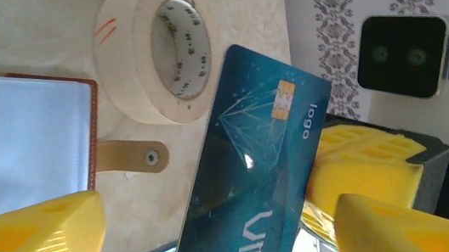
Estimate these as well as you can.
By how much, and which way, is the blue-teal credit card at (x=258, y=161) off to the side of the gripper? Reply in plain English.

About 11 mm to the right.

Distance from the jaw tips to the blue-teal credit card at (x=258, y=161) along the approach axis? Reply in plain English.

Around 5 mm forward.

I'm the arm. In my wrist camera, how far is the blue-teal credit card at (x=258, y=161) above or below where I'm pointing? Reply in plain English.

Shift 13 mm up to line up.

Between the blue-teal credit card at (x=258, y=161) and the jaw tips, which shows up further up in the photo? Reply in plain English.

In the photo, the blue-teal credit card at (x=258, y=161) appears further up.

